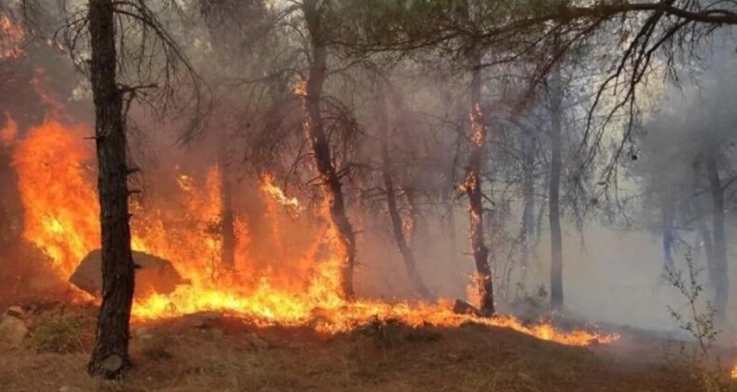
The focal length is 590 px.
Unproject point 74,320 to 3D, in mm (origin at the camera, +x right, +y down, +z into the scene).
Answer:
(-4536, 1919, 9062)

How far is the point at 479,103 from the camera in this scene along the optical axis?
15.4 m

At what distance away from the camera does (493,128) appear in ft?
56.0

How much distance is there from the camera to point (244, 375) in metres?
6.73

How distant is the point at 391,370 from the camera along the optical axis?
766 centimetres

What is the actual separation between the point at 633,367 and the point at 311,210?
1398 cm

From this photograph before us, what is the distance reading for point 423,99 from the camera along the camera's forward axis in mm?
20078

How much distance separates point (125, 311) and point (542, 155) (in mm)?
17650

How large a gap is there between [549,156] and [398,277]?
7.63 m

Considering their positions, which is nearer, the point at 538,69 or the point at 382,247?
the point at 538,69

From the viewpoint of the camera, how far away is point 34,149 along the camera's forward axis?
51.3 ft

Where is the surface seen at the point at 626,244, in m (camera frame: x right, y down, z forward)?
(22.20, 4.14, 50.62)

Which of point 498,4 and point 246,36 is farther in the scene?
point 246,36

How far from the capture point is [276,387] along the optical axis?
647 cm

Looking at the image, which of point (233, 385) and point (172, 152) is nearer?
point (233, 385)

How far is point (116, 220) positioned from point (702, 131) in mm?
17887

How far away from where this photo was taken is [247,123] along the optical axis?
13633 millimetres

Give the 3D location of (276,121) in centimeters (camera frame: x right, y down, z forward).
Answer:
(-212, -171, 1359)

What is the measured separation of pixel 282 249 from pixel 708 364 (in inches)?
556

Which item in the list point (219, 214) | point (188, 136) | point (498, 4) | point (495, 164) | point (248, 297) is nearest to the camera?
point (498, 4)

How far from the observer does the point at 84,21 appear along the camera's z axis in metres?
6.68

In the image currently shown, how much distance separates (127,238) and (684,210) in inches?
917

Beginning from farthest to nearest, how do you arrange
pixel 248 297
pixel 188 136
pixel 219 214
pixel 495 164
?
pixel 495 164
pixel 219 214
pixel 248 297
pixel 188 136
